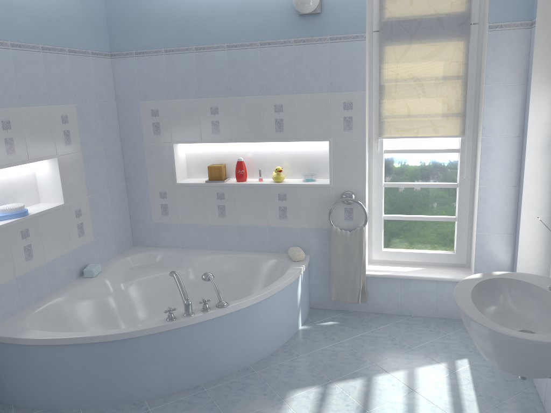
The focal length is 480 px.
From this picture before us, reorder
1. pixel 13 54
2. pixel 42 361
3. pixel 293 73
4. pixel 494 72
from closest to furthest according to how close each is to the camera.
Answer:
pixel 42 361 → pixel 13 54 → pixel 494 72 → pixel 293 73

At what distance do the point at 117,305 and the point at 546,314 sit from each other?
2690 mm

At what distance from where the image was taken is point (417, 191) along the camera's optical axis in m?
3.57

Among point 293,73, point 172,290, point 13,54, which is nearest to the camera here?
point 13,54

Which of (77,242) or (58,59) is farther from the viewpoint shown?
(77,242)

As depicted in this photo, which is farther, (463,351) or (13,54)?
(463,351)

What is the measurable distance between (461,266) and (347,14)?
2.02 metres

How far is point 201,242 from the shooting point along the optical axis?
3.93 metres

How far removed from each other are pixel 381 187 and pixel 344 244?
52 centimetres

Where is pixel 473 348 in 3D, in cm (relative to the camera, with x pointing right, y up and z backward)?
(129, -93, -312)

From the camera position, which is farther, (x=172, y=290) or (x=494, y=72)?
(x=172, y=290)

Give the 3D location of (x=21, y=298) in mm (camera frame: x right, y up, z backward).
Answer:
(-1560, -567, -2934)

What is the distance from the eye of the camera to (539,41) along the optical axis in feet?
9.44

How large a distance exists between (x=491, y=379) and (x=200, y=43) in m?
2.96

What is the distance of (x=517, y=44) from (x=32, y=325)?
344 centimetres

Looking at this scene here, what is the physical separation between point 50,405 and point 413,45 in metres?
3.22

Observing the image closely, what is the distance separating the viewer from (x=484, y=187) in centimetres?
325

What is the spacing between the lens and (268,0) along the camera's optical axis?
3336 mm

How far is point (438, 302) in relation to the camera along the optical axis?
352 centimetres

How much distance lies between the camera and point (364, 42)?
3235 millimetres

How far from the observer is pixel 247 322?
2978mm

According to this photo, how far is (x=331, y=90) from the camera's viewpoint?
3365mm

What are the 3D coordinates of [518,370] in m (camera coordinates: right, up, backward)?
(0.88, -0.59, -1.72)
